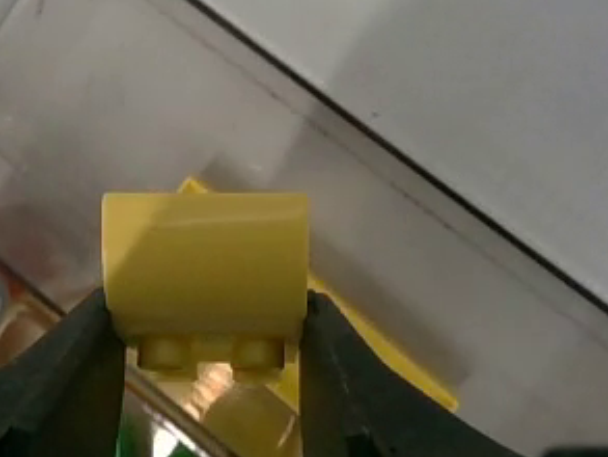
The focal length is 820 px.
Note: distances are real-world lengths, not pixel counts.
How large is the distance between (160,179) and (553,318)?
0.387ft

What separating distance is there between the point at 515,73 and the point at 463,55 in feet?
0.05

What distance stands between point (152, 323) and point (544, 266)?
0.14m

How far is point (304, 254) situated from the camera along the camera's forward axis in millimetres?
123

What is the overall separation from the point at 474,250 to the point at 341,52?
0.07 meters

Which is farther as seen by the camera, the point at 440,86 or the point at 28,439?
the point at 440,86

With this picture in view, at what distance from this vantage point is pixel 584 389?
9.03 inches

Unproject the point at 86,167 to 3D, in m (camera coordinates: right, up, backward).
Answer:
(-0.066, 0.019, -0.243)

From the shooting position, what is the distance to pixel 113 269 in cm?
12.2

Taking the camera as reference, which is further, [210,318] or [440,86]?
[440,86]

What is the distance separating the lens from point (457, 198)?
0.754 feet

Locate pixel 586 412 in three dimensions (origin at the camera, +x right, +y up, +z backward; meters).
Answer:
(0.077, -0.050, -0.230)

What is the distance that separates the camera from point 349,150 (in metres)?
0.23

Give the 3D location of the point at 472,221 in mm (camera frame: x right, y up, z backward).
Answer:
(46, 2, -230)

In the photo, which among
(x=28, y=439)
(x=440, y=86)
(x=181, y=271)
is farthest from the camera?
(x=440, y=86)

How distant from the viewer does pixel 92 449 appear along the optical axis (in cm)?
11.3

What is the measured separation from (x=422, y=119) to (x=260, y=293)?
12.0 centimetres

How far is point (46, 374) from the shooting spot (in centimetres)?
10.0

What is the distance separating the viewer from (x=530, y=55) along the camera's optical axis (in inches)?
8.82

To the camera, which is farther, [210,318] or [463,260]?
[463,260]

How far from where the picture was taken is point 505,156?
22.7 centimetres

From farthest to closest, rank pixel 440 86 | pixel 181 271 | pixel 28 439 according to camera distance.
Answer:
1. pixel 440 86
2. pixel 181 271
3. pixel 28 439

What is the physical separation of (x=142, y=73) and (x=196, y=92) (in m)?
0.02
